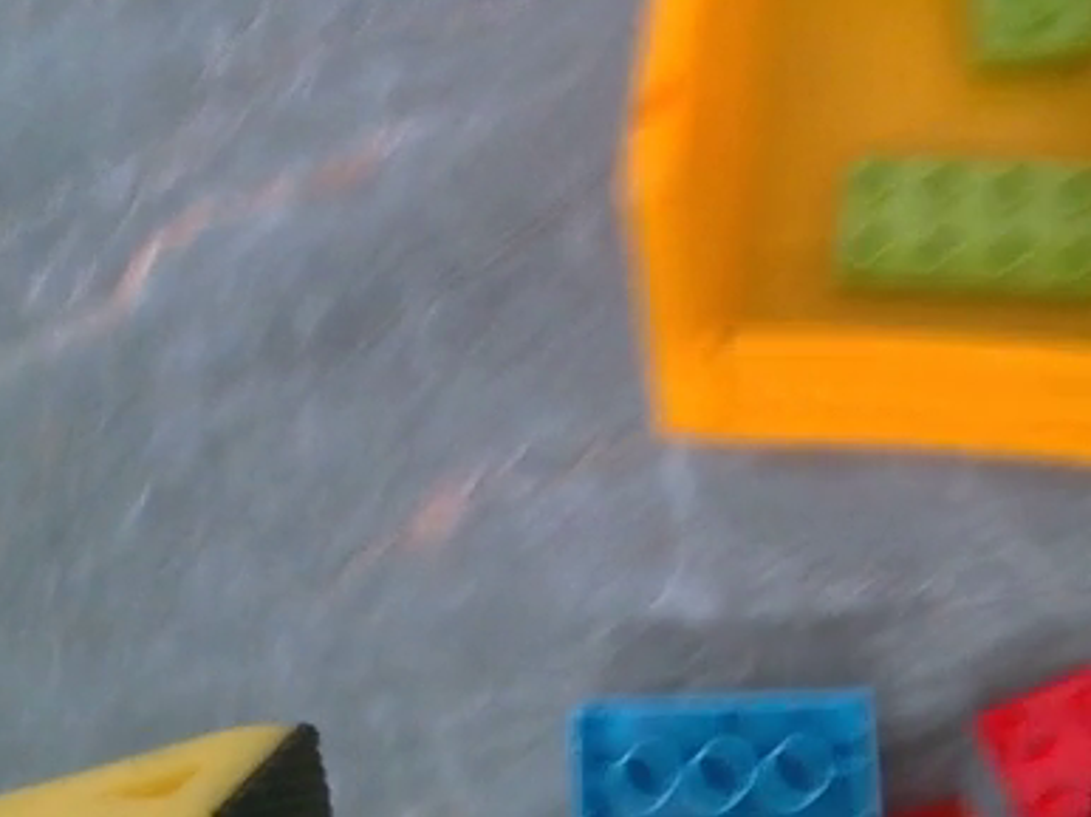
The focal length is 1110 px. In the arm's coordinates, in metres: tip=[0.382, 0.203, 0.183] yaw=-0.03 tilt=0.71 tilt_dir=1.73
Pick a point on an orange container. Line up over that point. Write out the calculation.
Orange container: pixel (922, 385)
Spot straight below the gripper: (818, 692)
Gap right in the picture ≈ 0.023 m
Gap up in the picture ≈ 0.061 m
Picture right, in the arm's axes = (cos(yaw), sin(yaw)) = (cos(-0.03), sin(-0.03)) = (1.000, -0.030)
Picture up, in the arm's axes = (-sin(yaw), cos(yaw)) = (0.030, 1.000)
Move = gap right * picture right + gap up * picture up = 0.023 * (1.000, -0.030) + 0.061 * (0.030, 1.000) = (0.025, 0.060) m
New position = tip + move = (0.382, 0.203) + (0.025, 0.060) = (0.407, 0.263) m
Distance to move = sqrt(0.025^2 + 0.060^2) = 0.065 m
Lined up before moving (within 0.02 m)? 0.065 >= 0.02, so no
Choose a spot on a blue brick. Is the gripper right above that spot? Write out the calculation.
Blue brick: pixel (724, 776)
Spot straight below the gripper: (818, 692)
Gap right in the picture ≈ -0.020 m
Gap up in the picture ≈ -0.018 m
Picture right, in the arm's axes = (cos(yaw), sin(yaw)) = (cos(-0.03), sin(-0.03)) = (1.000, -0.030)
Picture up, in the arm's axes = (-sin(yaw), cos(yaw)) = (0.030, 1.000)
Move = gap right * picture right + gap up * picture up = -0.020 * (1.000, -0.030) + (-0.018) * (0.030, 1.000) = (-0.021, -0.017) m
New position = tip + move = (0.382, 0.203) + (-0.021, -0.017) = (0.361, 0.186) m
Distance to move = sqrt((-0.021)^2 + (-0.017)^2) = 0.027 m
Lined up (within 0.02 m)? 0.027 >= 0.02, so no
